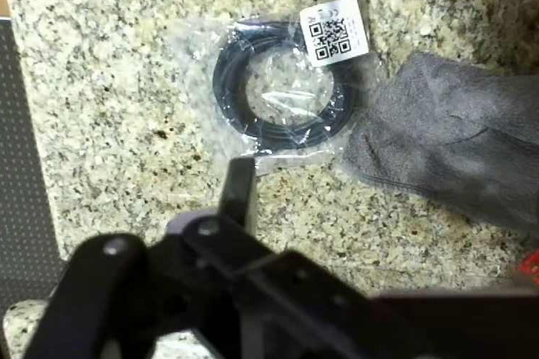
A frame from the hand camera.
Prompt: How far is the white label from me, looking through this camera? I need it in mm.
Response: Around 431 mm.

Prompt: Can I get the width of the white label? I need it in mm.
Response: Around 49 mm.

